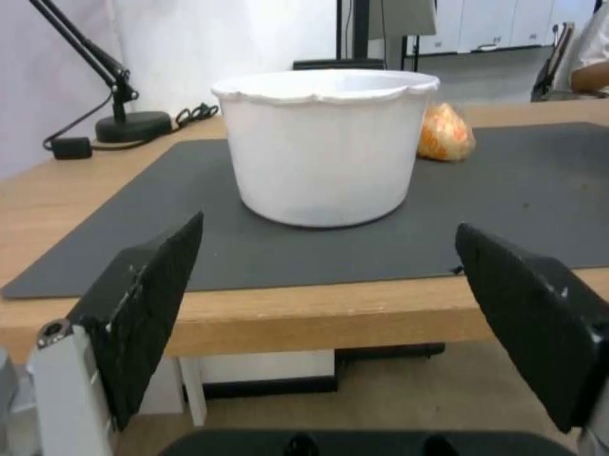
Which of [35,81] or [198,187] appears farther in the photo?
[35,81]

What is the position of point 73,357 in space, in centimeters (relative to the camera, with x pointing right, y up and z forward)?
(-5.2, -2.2, 6.8)

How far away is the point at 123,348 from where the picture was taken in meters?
0.08

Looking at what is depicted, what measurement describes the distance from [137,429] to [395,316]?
120.7cm

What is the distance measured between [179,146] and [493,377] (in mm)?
1329

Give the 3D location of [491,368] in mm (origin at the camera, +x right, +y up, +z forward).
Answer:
(780, -435, 1269)

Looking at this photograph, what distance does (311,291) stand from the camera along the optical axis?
23.0 centimetres

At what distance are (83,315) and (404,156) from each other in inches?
10.76

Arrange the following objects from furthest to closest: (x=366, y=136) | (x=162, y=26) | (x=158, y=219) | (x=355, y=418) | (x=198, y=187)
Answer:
1. (x=355, y=418)
2. (x=162, y=26)
3. (x=198, y=187)
4. (x=158, y=219)
5. (x=366, y=136)

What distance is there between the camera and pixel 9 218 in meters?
0.35

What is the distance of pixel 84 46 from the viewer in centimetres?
60.2

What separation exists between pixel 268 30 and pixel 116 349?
0.80 meters

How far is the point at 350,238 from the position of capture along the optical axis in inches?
10.96

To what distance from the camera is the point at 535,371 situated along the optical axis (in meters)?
0.09

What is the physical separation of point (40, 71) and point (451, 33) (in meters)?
2.87

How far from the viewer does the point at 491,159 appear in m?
0.43

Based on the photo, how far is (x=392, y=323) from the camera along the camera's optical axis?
0.702 ft

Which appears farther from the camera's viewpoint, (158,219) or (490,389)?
(490,389)

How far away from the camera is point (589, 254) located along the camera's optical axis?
0.24m

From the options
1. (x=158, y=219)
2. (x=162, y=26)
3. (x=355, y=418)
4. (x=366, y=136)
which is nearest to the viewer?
(x=366, y=136)

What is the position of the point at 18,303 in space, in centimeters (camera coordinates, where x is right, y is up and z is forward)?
(-21.9, -4.2, 23.1)

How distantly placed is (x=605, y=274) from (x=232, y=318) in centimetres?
26.7

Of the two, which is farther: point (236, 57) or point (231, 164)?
point (236, 57)
